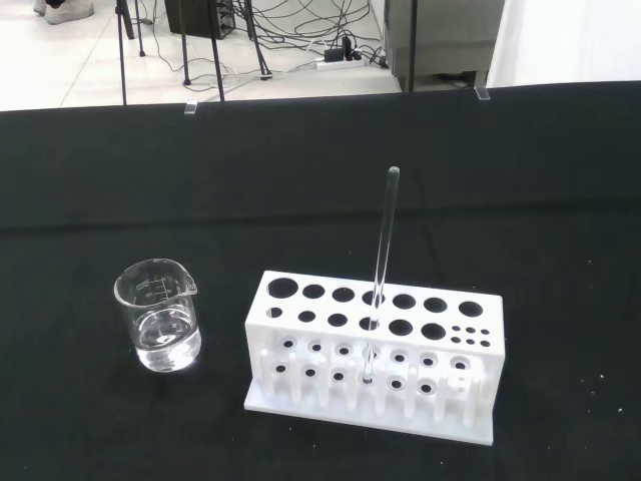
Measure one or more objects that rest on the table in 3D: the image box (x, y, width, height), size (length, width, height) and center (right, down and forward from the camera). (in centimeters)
- white test tube rack: [244, 272, 261, 173], [22.4, 10.3, 9.0], [4.9, 10.5, 57.5] cm
- glass beaker: [114, 259, 87, 113], [6.9, 6.7, 9.8], [-15.7, 7.6, 61.2] cm

